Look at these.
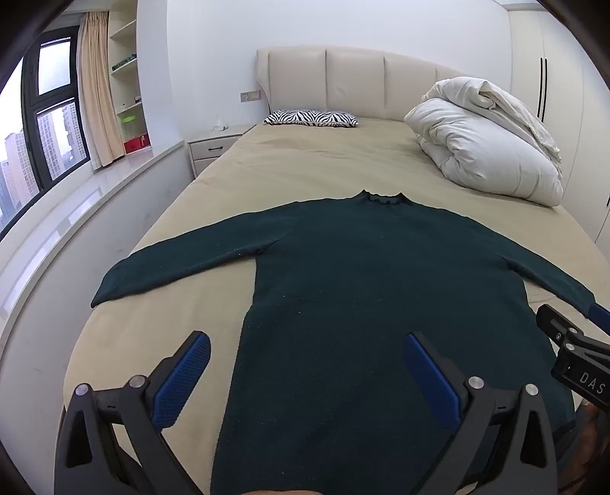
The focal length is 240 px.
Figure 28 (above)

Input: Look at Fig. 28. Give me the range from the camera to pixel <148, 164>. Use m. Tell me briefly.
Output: About 1.12 m from the camera.
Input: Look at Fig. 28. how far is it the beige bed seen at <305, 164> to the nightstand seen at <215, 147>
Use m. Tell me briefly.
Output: The distance is about 1.23 m.
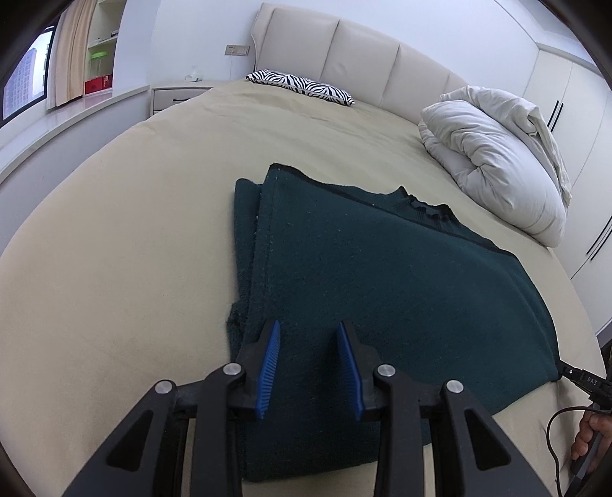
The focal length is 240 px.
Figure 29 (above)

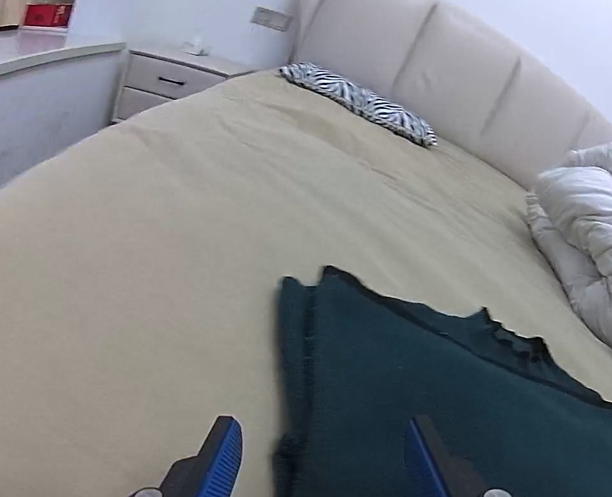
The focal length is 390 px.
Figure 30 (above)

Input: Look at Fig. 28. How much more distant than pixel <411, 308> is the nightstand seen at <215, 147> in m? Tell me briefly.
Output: The gap is 1.25 m.
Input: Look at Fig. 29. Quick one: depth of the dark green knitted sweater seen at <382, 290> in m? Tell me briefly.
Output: Somewhere near 0.16 m.
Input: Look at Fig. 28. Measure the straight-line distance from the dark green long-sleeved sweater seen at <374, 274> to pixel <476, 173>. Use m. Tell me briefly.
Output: Around 0.55 m, point to point.
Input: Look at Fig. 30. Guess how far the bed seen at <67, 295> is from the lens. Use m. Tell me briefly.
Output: Around 0.20 m.
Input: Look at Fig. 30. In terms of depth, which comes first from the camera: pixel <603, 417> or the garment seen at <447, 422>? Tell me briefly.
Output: the garment seen at <447, 422>
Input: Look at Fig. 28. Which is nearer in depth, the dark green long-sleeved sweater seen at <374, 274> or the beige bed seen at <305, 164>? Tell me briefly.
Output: Going with the dark green long-sleeved sweater.
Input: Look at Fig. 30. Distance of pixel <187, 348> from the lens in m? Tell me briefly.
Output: Approximately 0.21 m.
